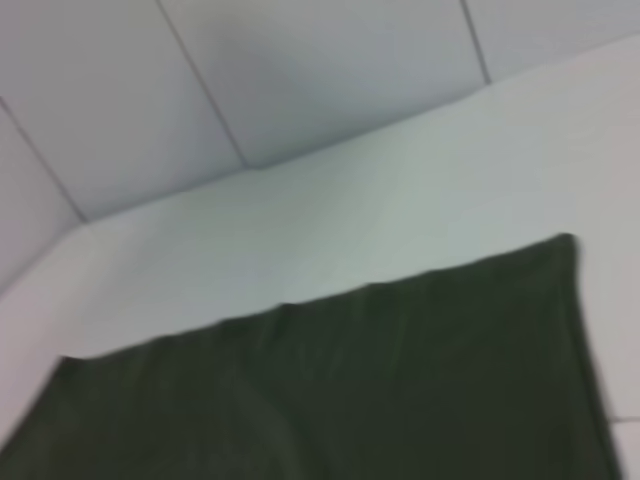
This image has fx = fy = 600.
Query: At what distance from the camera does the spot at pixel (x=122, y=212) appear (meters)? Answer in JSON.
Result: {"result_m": 1.096}
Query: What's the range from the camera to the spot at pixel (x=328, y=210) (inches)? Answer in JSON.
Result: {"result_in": 28.1}
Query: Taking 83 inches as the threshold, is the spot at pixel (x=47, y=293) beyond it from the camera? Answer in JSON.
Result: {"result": false}
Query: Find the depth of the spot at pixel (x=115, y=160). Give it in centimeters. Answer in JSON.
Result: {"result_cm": 104.6}
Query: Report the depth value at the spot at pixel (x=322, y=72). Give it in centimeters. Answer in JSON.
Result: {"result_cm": 87.2}
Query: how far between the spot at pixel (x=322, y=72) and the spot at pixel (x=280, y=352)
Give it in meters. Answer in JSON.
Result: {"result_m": 0.501}
